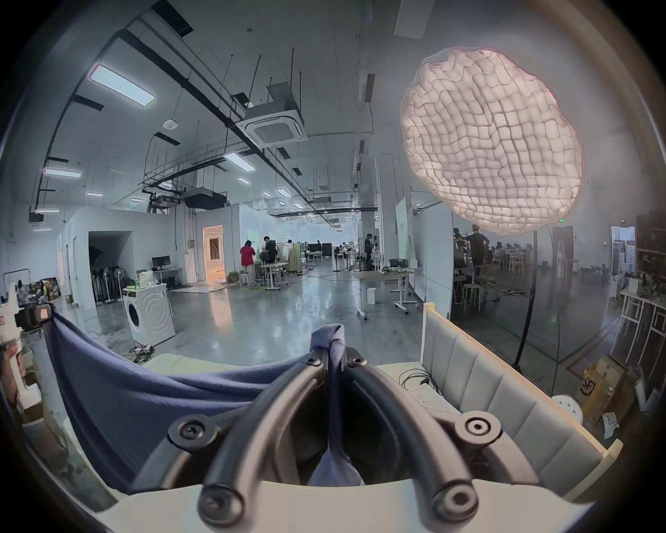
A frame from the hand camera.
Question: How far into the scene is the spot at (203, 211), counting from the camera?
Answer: 269.1 in

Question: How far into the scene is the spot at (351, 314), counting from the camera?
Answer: 136.1 in

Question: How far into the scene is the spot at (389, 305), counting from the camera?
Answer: 148.5 in

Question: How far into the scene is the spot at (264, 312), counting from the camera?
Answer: 146.8 in

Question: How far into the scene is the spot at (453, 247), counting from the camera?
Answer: 90.5 in

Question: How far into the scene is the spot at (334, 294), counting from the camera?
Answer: 194.9 in

